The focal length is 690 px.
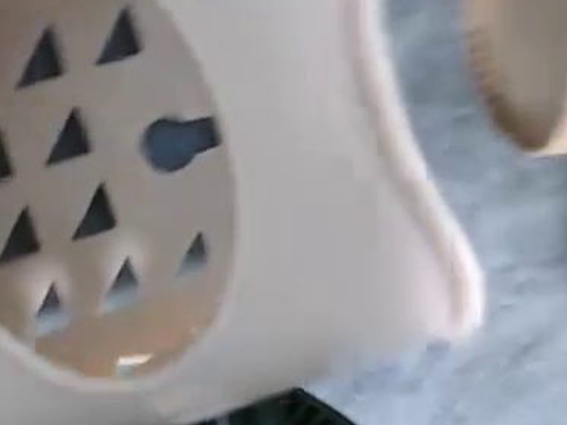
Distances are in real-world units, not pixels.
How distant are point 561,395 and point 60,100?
14.4 cm

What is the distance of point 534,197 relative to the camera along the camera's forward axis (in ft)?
0.565

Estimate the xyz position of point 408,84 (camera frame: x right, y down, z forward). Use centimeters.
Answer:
(2.9, -3.0, 16.3)

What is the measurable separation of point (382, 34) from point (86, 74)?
0.067m

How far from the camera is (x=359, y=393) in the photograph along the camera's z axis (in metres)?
0.168

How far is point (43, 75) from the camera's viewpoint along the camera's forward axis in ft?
0.487

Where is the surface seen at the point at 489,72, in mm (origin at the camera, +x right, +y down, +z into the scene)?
(47, -32, 160)

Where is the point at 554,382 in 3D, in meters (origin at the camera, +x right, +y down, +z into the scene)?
(0.071, 0.045, 0.178)

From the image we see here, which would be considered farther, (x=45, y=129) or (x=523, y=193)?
(x=523, y=193)

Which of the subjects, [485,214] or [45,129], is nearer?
[45,129]

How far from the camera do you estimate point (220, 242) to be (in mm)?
158

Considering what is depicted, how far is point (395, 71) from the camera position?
0.162 m

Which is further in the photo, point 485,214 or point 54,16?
point 485,214

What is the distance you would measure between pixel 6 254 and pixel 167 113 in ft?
0.151

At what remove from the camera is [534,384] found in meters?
0.177

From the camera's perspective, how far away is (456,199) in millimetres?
168

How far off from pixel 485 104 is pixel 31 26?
103 mm

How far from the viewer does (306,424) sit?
0.367 ft

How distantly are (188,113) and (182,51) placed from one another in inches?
0.52

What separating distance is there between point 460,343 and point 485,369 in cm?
1.0

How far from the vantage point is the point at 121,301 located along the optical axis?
155 millimetres
